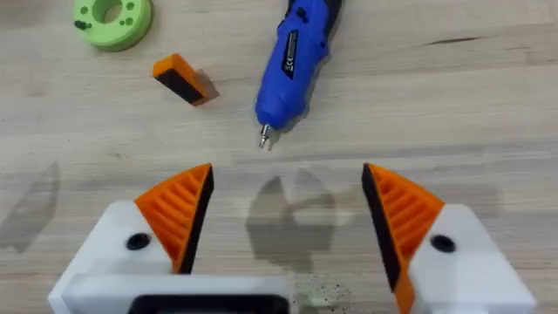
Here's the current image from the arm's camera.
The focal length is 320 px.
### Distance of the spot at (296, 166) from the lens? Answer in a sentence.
That's 13 inches.

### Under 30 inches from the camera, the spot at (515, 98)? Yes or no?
Yes

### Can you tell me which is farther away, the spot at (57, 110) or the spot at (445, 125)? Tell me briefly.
Probably the spot at (57, 110).

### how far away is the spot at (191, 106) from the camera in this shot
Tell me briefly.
About 14 inches.

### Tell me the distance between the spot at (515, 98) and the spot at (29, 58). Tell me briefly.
Approximately 22 inches.

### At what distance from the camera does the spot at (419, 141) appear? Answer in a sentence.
The camera is 13 inches from the spot at (419, 141).

